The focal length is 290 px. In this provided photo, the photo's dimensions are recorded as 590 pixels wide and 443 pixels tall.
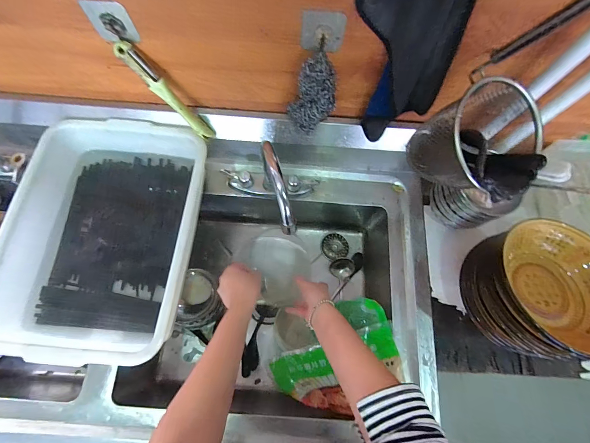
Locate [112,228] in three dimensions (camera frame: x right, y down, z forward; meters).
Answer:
(-0.355, 0.013, 0.569)

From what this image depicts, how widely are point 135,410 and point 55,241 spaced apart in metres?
0.345

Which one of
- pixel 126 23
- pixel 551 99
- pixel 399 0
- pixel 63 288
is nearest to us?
pixel 399 0

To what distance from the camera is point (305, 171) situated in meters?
0.637

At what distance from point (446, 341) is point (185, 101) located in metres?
0.643

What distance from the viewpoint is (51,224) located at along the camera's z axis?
0.551 m

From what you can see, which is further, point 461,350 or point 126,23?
point 461,350

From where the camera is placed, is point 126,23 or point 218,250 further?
point 218,250

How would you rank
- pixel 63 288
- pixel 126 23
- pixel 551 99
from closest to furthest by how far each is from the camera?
pixel 126 23 < pixel 551 99 < pixel 63 288

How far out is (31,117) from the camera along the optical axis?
613 millimetres

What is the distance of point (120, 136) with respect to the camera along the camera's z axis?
1.855ft

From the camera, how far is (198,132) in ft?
1.716

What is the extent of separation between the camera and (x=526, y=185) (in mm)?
329

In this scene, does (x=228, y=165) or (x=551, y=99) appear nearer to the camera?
(x=551, y=99)

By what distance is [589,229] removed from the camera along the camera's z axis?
0.533 m

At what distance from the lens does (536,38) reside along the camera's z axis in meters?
0.260

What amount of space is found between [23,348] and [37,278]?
0.459 feet

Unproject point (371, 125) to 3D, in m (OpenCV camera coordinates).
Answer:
(0.139, -0.173, 0.527)

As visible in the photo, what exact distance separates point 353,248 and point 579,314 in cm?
43.3

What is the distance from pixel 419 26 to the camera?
1.122 feet

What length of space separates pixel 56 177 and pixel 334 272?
623mm

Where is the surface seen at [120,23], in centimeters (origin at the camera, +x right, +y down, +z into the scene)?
(-23.6, -26.7, 39.3)

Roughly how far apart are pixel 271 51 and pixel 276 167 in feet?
0.618
